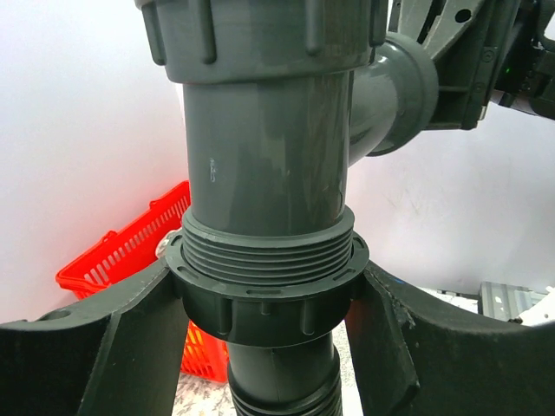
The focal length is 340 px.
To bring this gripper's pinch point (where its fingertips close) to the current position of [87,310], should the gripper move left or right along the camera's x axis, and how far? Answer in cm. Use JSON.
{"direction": "left", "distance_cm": 4.1}

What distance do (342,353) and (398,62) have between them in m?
0.623

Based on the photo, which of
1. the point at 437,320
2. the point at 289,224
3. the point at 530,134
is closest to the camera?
the point at 437,320

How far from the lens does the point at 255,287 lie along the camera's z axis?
92 mm

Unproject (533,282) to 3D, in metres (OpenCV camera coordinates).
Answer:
(0.567, 0.155, 0.724)

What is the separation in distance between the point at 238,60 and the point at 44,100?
68.4 cm

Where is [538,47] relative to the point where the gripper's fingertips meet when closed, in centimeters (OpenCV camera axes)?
(21.4, -14.8, 11.7)

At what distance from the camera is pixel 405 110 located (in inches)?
5.90

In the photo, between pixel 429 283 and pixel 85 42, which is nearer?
pixel 85 42

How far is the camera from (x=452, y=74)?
0.686 ft

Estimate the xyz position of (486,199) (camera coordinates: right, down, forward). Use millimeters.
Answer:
(440, -23, 688)

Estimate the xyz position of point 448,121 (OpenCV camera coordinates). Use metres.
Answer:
(0.113, -0.057, 0.215)

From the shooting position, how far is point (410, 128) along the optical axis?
157 millimetres

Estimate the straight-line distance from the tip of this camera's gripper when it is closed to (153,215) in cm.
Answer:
73.2

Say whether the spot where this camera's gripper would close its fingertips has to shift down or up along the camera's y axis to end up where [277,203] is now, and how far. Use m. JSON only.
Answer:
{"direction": "up", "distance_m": 0.020}

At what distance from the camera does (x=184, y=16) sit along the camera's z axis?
7.3 centimetres

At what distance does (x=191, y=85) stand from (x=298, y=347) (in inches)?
3.27

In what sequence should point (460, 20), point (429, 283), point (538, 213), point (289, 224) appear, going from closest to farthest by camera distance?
point (289, 224)
point (460, 20)
point (538, 213)
point (429, 283)

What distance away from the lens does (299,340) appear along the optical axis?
9.9 cm

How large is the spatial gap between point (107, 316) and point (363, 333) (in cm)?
7.5

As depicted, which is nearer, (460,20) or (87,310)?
(87,310)

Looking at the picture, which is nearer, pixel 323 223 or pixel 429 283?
pixel 323 223

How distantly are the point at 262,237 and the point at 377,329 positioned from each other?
4.2 centimetres

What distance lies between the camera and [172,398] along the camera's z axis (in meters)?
0.115

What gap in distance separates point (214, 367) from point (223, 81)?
0.609m

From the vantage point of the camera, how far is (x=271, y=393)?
0.117 meters

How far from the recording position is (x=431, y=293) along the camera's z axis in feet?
2.581
